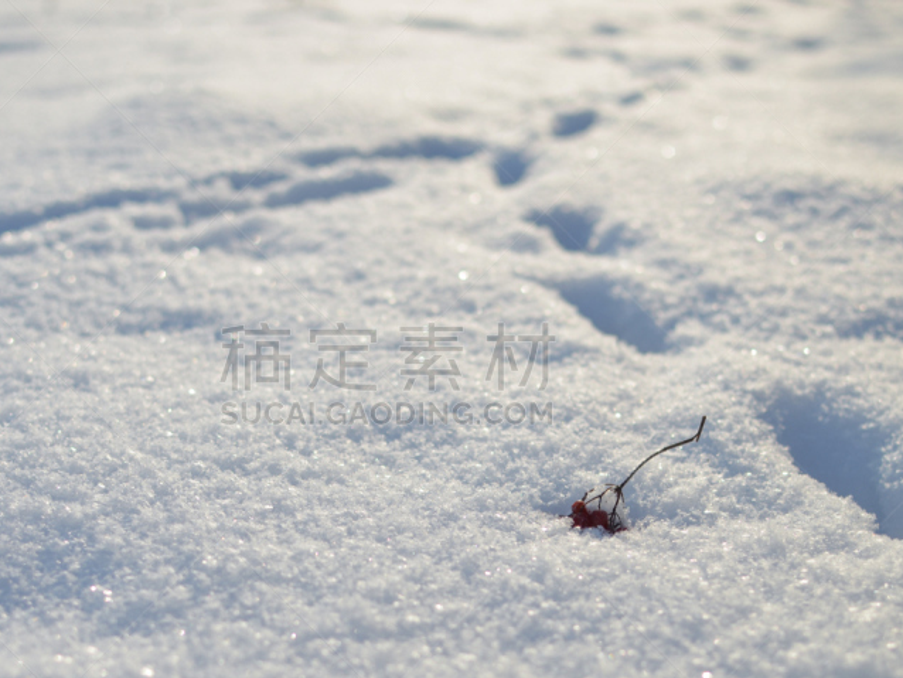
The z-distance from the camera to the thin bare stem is 40.0 centimetres.
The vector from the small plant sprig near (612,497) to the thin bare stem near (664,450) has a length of 3.9 centimetres.
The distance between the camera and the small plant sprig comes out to 38.8 centimetres.
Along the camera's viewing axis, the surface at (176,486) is 39.7 centimetres out.
